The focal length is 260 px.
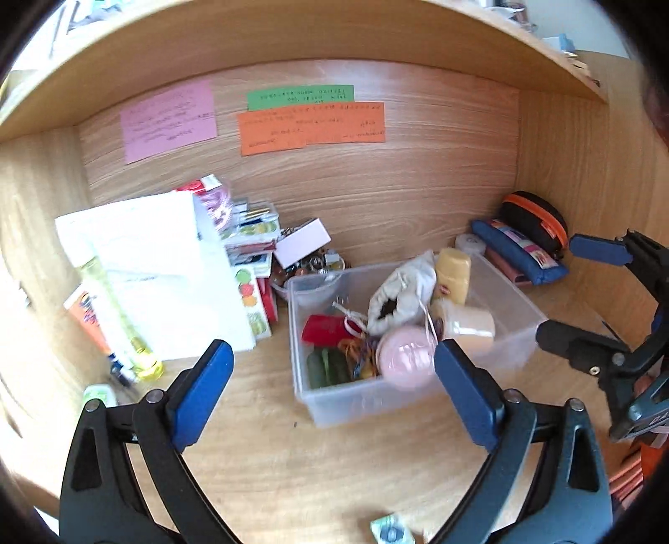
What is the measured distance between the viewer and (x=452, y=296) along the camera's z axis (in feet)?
0.881

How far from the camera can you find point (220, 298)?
265mm

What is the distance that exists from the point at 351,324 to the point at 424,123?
321 millimetres

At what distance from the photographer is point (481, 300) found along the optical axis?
0.313 metres

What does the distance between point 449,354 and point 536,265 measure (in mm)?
351

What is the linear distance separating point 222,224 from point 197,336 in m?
0.141

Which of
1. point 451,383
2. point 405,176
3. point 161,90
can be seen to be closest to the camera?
point 451,383

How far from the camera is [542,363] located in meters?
0.230

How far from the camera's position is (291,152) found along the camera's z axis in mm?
324

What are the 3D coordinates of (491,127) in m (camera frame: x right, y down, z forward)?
(0.292, -0.269, 0.360)

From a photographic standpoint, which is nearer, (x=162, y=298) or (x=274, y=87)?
(x=162, y=298)

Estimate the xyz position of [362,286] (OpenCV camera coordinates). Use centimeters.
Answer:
(3.5, 1.9, 32.3)

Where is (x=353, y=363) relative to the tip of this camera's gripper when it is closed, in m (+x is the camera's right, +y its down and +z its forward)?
(0.018, 0.058, 0.115)

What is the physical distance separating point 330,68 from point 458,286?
1.057ft

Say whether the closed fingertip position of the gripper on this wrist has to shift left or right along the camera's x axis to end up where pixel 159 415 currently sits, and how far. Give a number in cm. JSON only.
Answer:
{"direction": "left", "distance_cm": 5.3}

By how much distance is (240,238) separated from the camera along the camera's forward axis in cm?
26.0

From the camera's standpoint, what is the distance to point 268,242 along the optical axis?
0.278 meters

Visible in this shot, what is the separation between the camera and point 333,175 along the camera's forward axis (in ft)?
1.166

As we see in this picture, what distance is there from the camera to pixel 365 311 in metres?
0.347

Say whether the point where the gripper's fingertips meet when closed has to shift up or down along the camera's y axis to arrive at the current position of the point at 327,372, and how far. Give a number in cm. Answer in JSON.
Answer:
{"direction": "down", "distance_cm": 6.5}

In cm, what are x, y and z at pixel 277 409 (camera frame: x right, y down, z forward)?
(-5.9, 14.1, 23.1)

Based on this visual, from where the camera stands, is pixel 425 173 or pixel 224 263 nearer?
pixel 224 263

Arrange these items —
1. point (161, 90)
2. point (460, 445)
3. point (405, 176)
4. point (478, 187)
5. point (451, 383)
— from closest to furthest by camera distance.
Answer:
point (451, 383)
point (460, 445)
point (161, 90)
point (405, 176)
point (478, 187)

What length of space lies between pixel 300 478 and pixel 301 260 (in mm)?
260

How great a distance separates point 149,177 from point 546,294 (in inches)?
25.73

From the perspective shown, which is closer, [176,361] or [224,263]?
[224,263]

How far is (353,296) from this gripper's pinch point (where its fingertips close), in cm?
20.7
